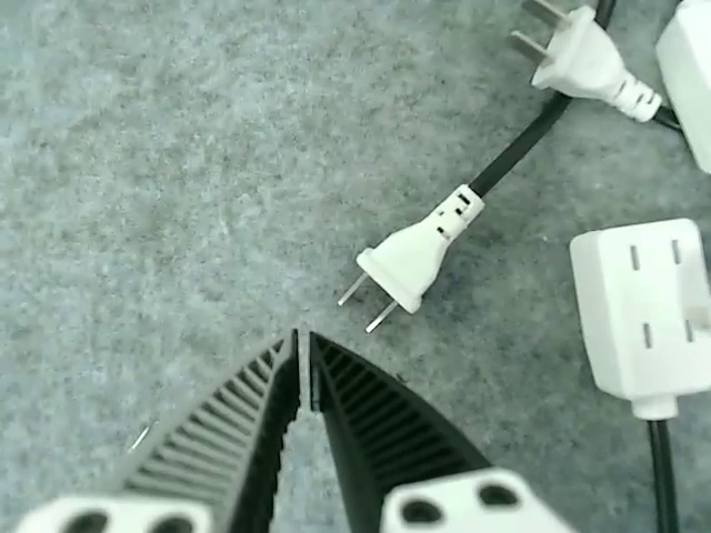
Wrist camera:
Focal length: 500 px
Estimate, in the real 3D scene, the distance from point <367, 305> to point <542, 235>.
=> 5.3 cm
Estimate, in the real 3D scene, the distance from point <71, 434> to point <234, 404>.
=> 8.4 cm
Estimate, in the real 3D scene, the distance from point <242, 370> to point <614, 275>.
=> 9.5 cm
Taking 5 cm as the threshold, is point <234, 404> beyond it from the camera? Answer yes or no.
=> yes
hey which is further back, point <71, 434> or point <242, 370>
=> point <71, 434>
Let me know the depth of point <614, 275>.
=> 12.9 cm
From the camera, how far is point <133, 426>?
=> 14.8 cm
